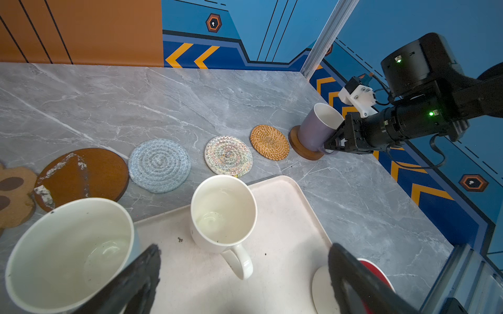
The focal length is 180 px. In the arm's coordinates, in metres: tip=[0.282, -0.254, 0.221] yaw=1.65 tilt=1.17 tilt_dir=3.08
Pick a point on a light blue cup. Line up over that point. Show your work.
Light blue cup: at (71, 252)
Where the gripper would land: (195, 288)
Offset right in the image ≈ -0.144 m
Offset up in the image ≈ 0.026 m
Image right, in the arm's axes = (cos(yaw), sin(yaw)) = (cos(1.65), sin(1.65)) = (-0.079, 0.997)
Image up, in the arm's axes = (-sin(yaw), cos(yaw)) = (-0.997, -0.079)
Move = offset right × image right + offset up × image up = -0.144 × (-0.079, 0.997) + 0.026 × (-0.997, -0.079) = (-0.015, -0.146) m
New position = tip + move = (0.282, -0.254) + (-0.015, -0.146) = (0.267, -0.400) m
Length of the move = √((-0.015)² + (-0.146)²) = 0.147 m
Already lined up (within 0.02 m)? 0.147 ≥ 0.02, so no
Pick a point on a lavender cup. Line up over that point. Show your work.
Lavender cup: at (316, 127)
Where the gripper would land: (195, 288)
Offset right in the image ≈ 0.221 m
Offset up in the image ≈ 0.287 m
Image right, in the arm's axes = (cos(yaw), sin(yaw)) = (cos(1.65), sin(1.65)) = (-0.079, 0.997)
Image up, in the arm's axes = (-sin(yaw), cos(yaw)) = (-0.997, -0.079)
Move = offset right × image right + offset up × image up = 0.221 × (-0.079, 0.997) + 0.287 × (-0.997, -0.079) = (-0.304, 0.198) m
New position = tip + move = (0.282, -0.254) + (-0.304, 0.198) = (-0.022, -0.056) m
Length of the move = √((-0.304)² + 0.198²) = 0.363 m
Already lined up (within 0.02 m)? 0.363 ≥ 0.02, so no
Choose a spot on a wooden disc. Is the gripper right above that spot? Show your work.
Wooden disc: at (304, 150)
Where the gripper would land: (195, 288)
Offset right in the image ≈ 0.232 m
Offset up in the image ≈ 0.277 m
Image right, in the arm's axes = (cos(yaw), sin(yaw)) = (cos(1.65), sin(1.65)) = (-0.079, 0.997)
Image up, in the arm's axes = (-sin(yaw), cos(yaw)) = (-0.997, -0.079)
Move = offset right × image right + offset up × image up = 0.232 × (-0.079, 0.997) + 0.277 × (-0.997, -0.079) = (-0.294, 0.209) m
New position = tip + move = (0.282, -0.254) + (-0.294, 0.209) = (-0.012, -0.045) m
Length of the move = √((-0.294)² + 0.209²) = 0.361 m
Lined up (within 0.02 m)? 0.361 ≥ 0.02, so no
